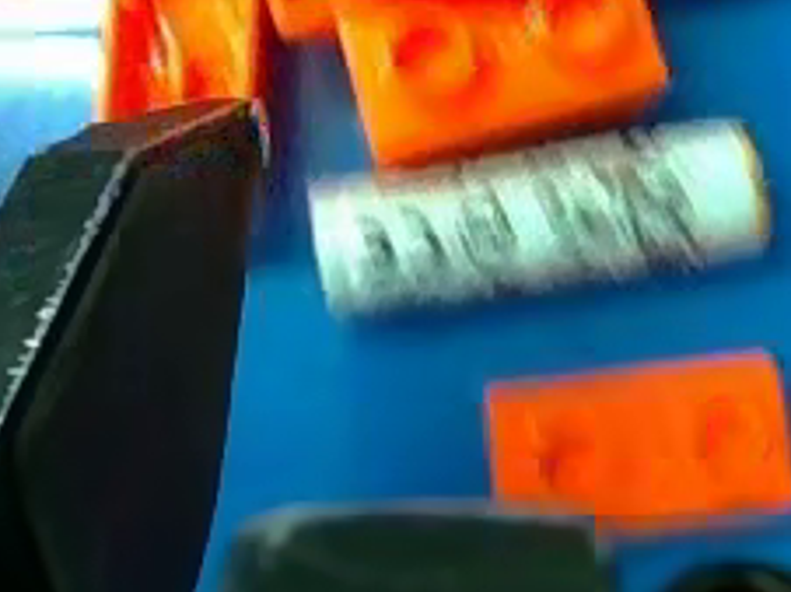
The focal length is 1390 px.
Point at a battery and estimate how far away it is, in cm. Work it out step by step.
Pixel: (652, 201)
Opposite edges: (315, 253), (765, 186)
Apparent span = sqrt((765 - 315)^2 + (253 - 186)^2) = 455 px
True span: about 4.5 cm
Distance from the camera = focal length * true span / apparent span = 1390 * 4.5 / 455 = 13.7 cm
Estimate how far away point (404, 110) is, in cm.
13.3
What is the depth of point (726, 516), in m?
0.139
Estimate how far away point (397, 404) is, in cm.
14.2
